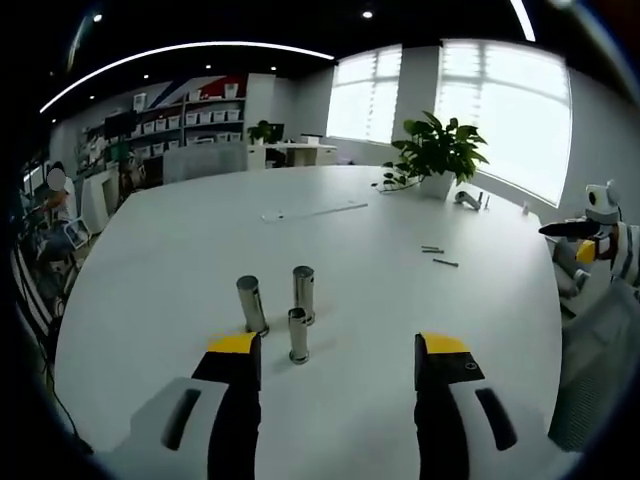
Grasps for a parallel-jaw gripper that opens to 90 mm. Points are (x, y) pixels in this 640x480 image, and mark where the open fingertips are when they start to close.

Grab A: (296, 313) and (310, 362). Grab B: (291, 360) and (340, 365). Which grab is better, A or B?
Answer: A

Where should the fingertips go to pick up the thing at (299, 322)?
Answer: [[275, 338], [320, 335]]

